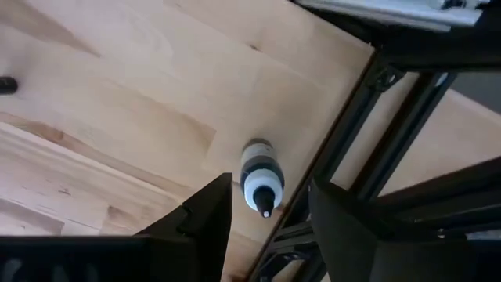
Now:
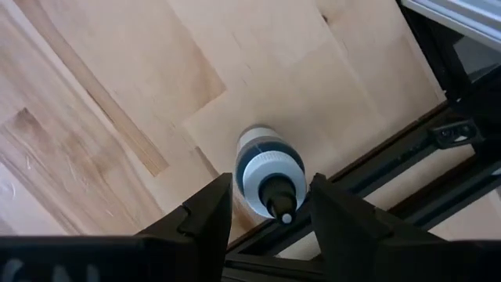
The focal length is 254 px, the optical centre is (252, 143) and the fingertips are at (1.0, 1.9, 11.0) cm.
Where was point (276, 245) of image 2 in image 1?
[303, 212]
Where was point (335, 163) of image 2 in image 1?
[316, 139]
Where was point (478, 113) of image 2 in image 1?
[395, 54]
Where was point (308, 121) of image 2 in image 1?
[283, 120]
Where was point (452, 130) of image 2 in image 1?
[383, 76]
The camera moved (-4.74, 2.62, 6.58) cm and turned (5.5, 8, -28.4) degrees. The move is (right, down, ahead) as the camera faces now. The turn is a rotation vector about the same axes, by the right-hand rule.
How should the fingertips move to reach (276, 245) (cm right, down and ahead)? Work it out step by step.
Match in image 1: (303, 212)
Lens distortion: small
Without the rotation = (303, 212) rotated by (-5.5, -8, 28.4) degrees = (224, 245)
Parallax in x = 224 - 276 = -52 px
Pixels from centre = 224 - 252 = -28 px
Depth = (focal length * move right - pixels from centre * move ahead) / parallax = (254 * (-4.74) - (-28) * 6.58) / (-52) = (-1203.96 - (-184.24)) / (-52) = -1019.72 / (-52) = 19.6 cm
Right of the camera = (x - centre x) * depth / focal length = (276 - 252) * 19.6 / 254 = 1.9 cm
Down from the camera = (y - centre y) * depth / focal length = (245 - 143) * 19.6 / 254 = 7.9 cm
Offset = (right, down, depth) - fingertips = (1.9, 7.9, 19.6) - (1.0, 1.9, 11.0) = (0.9, 6.0, 8.6) cm
Between the fingers? no
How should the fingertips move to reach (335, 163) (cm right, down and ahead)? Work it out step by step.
Match in image 1: (316, 139)
Lens distortion: small
Without the rotation = (316, 139) rotated by (-5.5, -8, 28.4) degrees = (270, 184)
Parallax in x = 270 - 335 = -65 px
Pixels from centre = 270 - 252 = 18 px
Depth = (focal length * move right - pixels from centre * move ahead) / parallax = (254 * (-4.74) - 18 * 6.58) / (-65) = (-1203.96 - 118.44) / (-65) = -1322.4 / (-65) = 20.3 cm
Right of the camera = (x - centre x) * depth / focal length = (335 - 252) * 20.3 / 254 = 6.6 cm
Down from the camera = (y - centre y) * depth / focal length = (163 - 143) * 20.3 / 254 = 1.6 cm
Offset = (right, down, depth) - fingertips = (6.6, 1.6, 20.3) - (1.0, 1.9, 11.0) = (5.6, -0.3, 9.3) cm
Between the fingers? no
